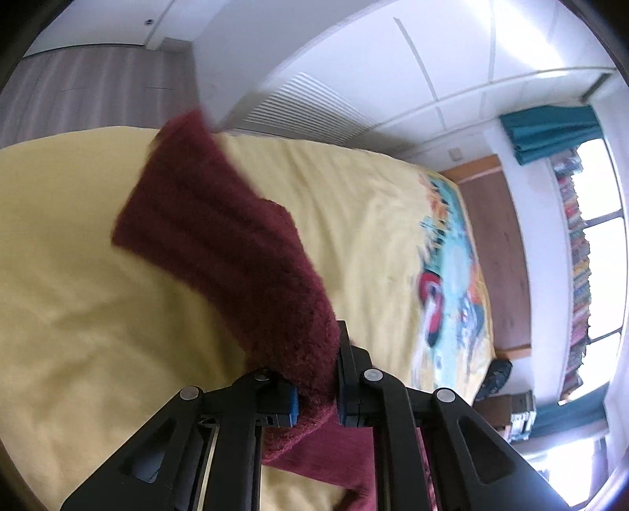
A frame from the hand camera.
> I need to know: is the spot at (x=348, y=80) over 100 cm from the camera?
No.
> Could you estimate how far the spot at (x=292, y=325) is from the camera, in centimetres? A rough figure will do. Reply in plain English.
Its depth is about 8 cm.
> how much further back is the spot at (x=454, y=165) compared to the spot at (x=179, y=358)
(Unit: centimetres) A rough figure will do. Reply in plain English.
It's 131 cm farther away.
